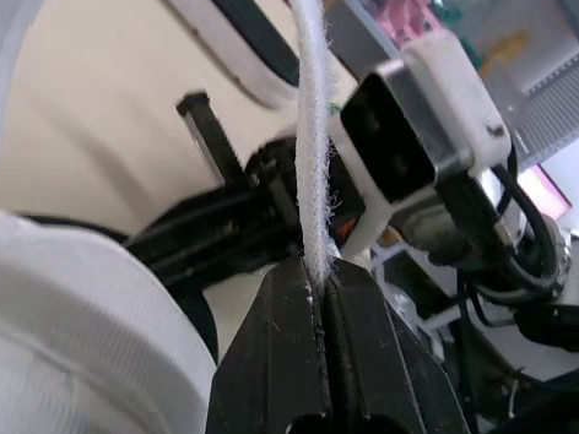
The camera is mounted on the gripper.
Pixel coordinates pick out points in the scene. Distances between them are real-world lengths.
[INFO] range the spot at x=164, y=250 to the spot at x=155, y=113: 121 millimetres.
[INFO] sensor-to-spot at x=157, y=130 distance: 249 millimetres.
[INFO] the spot at x=414, y=50 compared to the spot at x=82, y=186, nearer: The spot at x=414, y=50.
[INFO] the spot at x=129, y=261-the spot at x=164, y=250 closer to camera: The spot at x=129, y=261.
[INFO] the spot at x=155, y=113 depth estimate: 257 millimetres.
